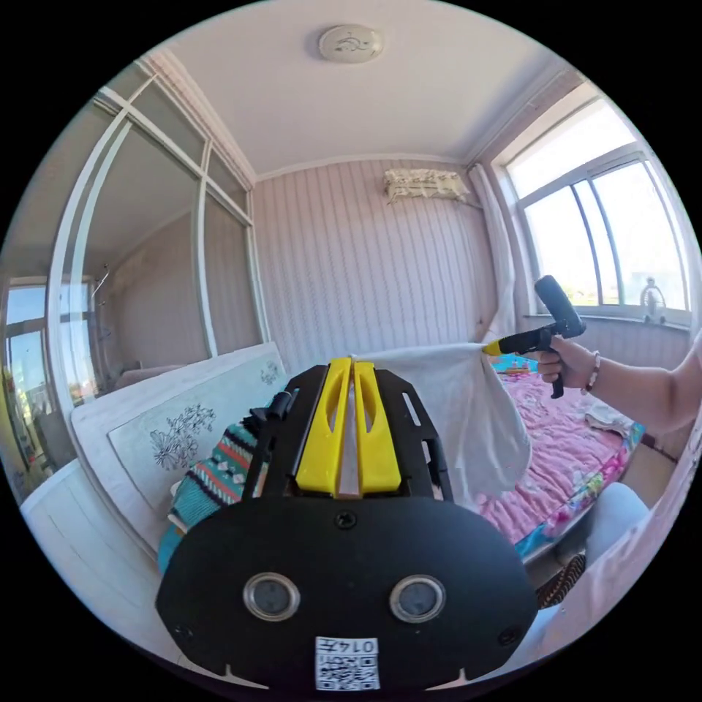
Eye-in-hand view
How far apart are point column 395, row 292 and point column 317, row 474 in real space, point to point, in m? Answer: 2.39 m
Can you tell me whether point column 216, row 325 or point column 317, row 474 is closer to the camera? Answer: point column 317, row 474
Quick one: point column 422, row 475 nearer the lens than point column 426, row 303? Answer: yes
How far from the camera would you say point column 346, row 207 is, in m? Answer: 2.06 m
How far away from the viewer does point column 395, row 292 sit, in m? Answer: 2.27 m
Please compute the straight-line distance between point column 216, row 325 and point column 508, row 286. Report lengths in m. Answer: 3.02 m
